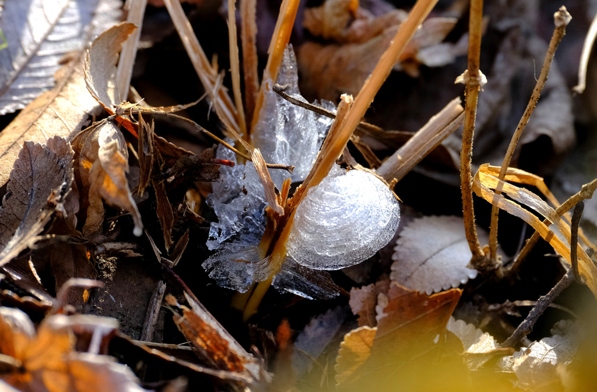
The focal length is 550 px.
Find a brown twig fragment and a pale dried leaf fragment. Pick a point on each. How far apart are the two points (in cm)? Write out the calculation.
Brown twig fragment: pixel (524, 119), depth ≈ 16.5 cm
Pale dried leaf fragment: pixel (105, 173), depth ≈ 15.5 cm
Difference across the image ≈ 12.5 cm
Depth difference = 16.5 − 15.5 = 1.0 cm
Distance = √(difference across the image² + depth difference²) = √(12.5² + 1.0²) = 12.5 cm
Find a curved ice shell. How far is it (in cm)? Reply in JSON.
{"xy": [343, 221], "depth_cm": 16.4}
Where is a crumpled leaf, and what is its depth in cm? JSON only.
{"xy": [402, 345], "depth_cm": 16.9}
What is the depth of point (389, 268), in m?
0.21
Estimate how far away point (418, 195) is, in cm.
24.0
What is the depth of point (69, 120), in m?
0.20
